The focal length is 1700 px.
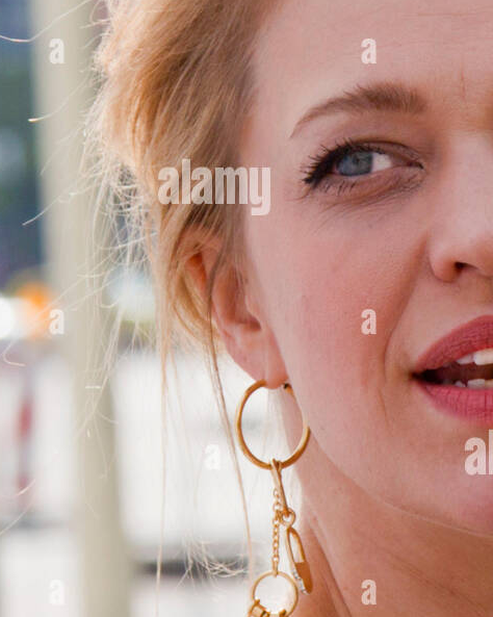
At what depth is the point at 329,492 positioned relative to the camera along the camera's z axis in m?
1.62

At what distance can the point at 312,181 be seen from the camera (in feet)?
4.81

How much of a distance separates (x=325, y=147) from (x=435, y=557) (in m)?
0.39

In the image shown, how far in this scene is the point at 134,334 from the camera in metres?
2.35

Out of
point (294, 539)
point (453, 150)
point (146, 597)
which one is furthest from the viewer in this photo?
point (146, 597)

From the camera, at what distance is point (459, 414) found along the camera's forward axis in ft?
4.62

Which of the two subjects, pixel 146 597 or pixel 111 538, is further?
pixel 146 597

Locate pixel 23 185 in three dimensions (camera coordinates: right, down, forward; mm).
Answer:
(-4833, -2658, 36678)

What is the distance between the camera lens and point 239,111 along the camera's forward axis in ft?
5.20

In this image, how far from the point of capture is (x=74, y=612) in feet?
40.9

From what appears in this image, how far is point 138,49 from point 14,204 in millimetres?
35240

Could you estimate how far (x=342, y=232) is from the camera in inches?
56.7

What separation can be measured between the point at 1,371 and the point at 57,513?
6.47 meters

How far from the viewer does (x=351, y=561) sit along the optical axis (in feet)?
5.27

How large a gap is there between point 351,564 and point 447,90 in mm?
473

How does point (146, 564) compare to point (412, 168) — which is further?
point (146, 564)

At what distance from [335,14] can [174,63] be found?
0.23m

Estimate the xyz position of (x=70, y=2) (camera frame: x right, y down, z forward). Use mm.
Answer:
(-652, -1130, 6235)

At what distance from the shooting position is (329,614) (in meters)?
1.61

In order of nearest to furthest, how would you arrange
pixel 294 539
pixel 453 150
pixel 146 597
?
pixel 453 150
pixel 294 539
pixel 146 597

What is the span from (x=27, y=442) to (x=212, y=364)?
12.2 metres

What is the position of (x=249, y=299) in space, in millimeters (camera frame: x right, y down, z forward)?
(2, -9, 1624)

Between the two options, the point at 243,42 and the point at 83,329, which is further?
the point at 83,329
